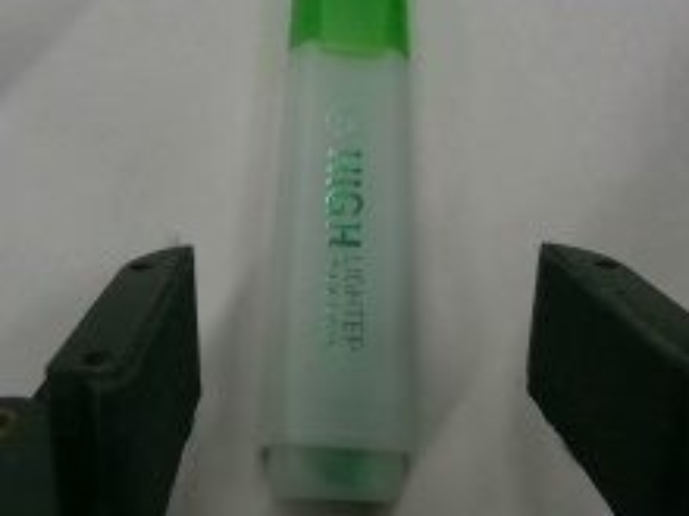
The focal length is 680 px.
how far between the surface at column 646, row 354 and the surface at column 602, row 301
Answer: 1.0 cm
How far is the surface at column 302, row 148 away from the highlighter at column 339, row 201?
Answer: About 1.3 cm.
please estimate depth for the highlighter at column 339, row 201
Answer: 11.7 cm or so.
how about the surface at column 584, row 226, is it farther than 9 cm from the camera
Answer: yep
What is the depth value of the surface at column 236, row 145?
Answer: I'd estimate 13.5 cm.
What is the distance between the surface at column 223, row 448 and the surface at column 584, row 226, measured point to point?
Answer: 8.2 cm or so.
